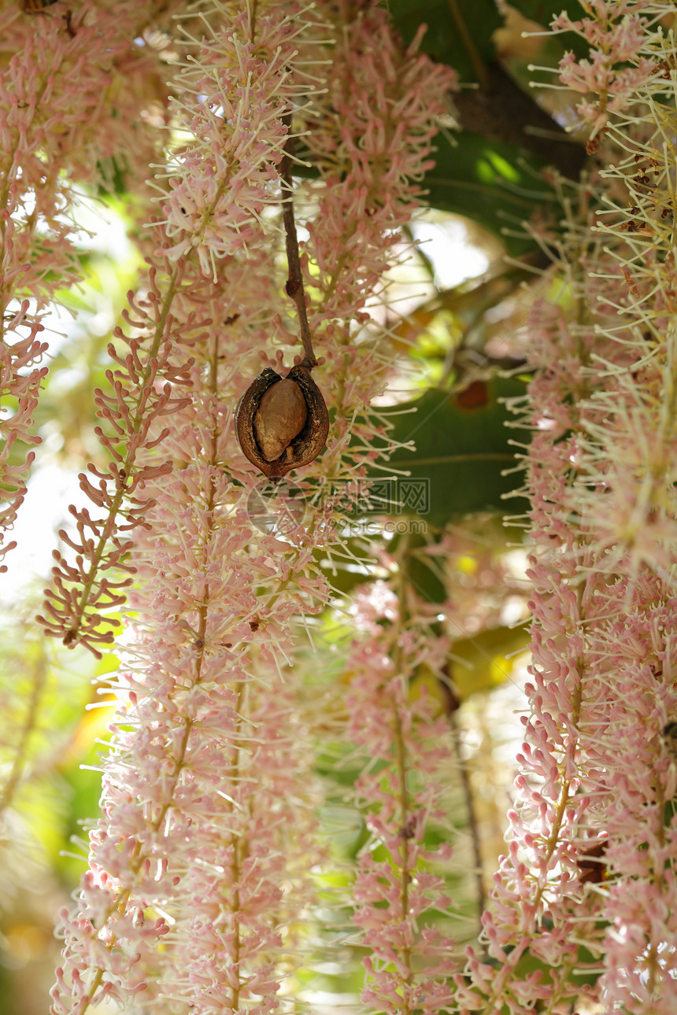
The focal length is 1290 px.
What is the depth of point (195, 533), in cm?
33.8
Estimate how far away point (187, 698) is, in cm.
31.9
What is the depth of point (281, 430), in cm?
32.9
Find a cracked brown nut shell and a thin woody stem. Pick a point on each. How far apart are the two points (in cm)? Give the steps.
Cracked brown nut shell: at (281, 421), depth ~ 32.8 cm
Thin woody stem: at (292, 248), depth ~ 34.3 cm
Difference in the image plane ~ 4.7 cm
Depth difference = 34.3 - 32.8 = 1.5 cm
Straight-line distance = sqrt(difference in the image plane**2 + depth difference**2) = sqrt(4.7**2 + 1.5**2) = 4.9 cm
